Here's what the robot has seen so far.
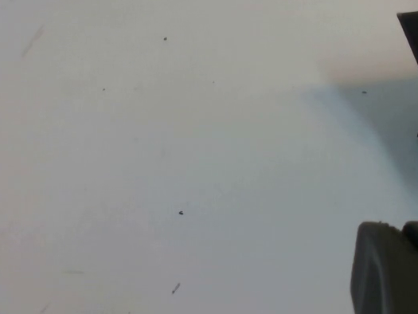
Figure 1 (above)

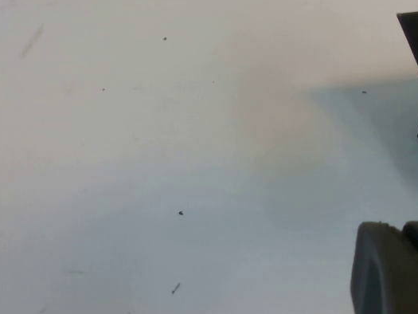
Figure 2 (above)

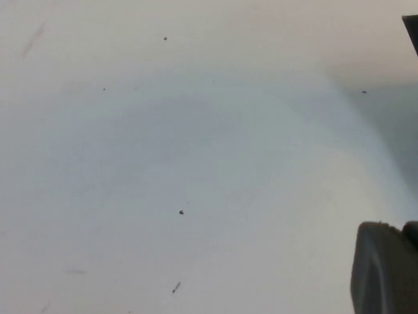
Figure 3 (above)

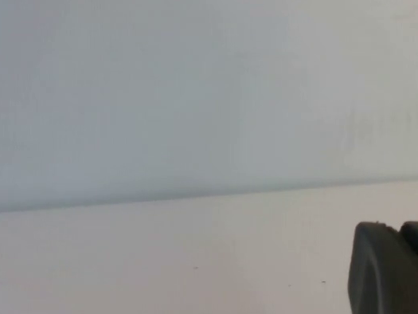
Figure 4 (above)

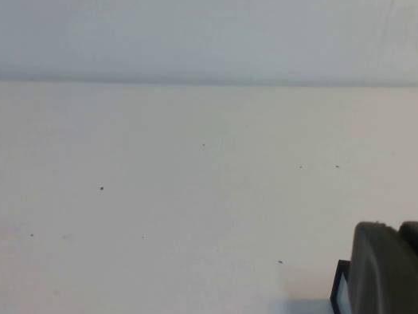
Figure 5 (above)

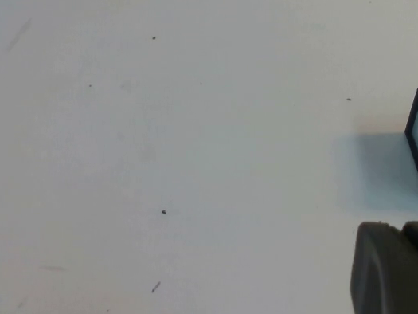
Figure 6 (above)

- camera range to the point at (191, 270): 28 cm
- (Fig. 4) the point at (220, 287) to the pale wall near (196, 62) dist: 34 cm
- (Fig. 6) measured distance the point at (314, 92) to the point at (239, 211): 14 cm
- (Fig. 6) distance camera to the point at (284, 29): 46 cm
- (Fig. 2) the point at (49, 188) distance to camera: 35 cm
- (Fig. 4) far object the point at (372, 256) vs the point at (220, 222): The point at (220, 222)
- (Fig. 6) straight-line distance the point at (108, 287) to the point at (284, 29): 30 cm
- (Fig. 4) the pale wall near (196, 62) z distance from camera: 73 cm
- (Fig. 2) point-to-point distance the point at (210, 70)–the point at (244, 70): 3 cm
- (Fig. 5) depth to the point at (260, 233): 44 cm
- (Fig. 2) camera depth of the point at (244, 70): 42 cm
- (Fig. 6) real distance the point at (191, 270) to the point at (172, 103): 16 cm
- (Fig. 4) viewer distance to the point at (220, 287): 59 cm
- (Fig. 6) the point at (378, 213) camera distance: 30 cm
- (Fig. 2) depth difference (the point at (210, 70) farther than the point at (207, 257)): 14 cm
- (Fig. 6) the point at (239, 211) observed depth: 31 cm
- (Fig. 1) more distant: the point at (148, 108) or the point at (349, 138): The point at (148, 108)
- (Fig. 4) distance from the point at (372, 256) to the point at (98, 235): 68 cm
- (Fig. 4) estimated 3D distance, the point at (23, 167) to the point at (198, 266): 35 cm
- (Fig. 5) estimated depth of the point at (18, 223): 45 cm
